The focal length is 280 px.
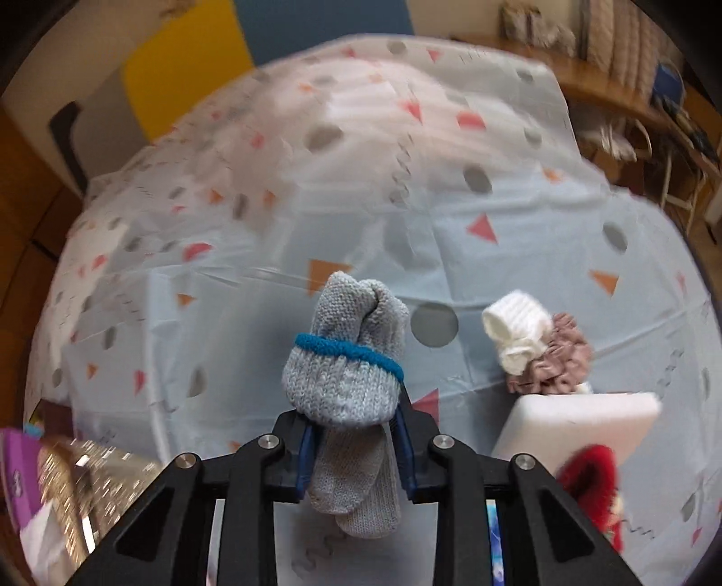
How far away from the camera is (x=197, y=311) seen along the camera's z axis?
0.681ft

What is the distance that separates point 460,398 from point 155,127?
35.74 inches

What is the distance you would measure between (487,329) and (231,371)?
0.532 ft

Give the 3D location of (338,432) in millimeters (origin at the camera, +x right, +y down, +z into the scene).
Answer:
(-6, 43, 95)

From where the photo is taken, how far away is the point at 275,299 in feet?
0.583

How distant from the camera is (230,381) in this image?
0.175m

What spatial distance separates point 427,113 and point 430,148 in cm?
4.8

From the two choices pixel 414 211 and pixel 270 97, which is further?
pixel 270 97

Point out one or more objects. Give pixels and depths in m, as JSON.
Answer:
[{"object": "mauve scrunchie", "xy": [559, 361], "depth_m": 0.108}]

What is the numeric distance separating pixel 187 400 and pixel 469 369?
0.198m

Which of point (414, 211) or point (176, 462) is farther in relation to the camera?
point (414, 211)

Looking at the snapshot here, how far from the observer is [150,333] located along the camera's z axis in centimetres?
19.7

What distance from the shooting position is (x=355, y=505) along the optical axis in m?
0.087

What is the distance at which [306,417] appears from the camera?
0.092m

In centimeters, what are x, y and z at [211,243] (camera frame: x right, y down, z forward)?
(-14.7, -7.4, 25.3)

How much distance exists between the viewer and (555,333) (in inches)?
4.50

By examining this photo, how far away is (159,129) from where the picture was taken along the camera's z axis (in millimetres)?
495

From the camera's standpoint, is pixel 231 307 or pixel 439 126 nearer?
pixel 231 307
